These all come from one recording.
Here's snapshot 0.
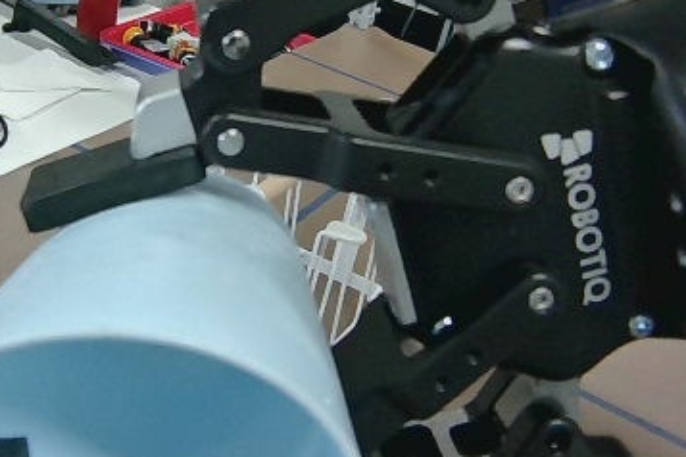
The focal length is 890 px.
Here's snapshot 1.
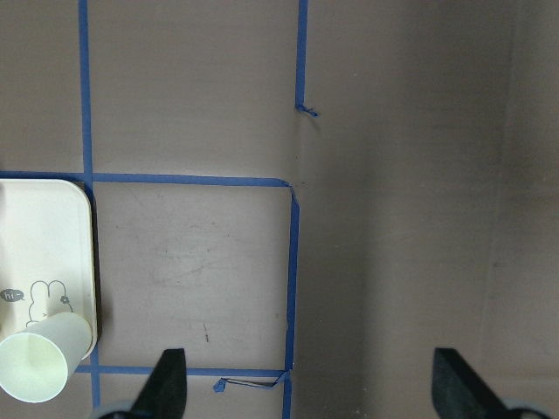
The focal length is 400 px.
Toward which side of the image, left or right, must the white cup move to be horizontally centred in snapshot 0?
Right

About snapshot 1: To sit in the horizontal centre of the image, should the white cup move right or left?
Right

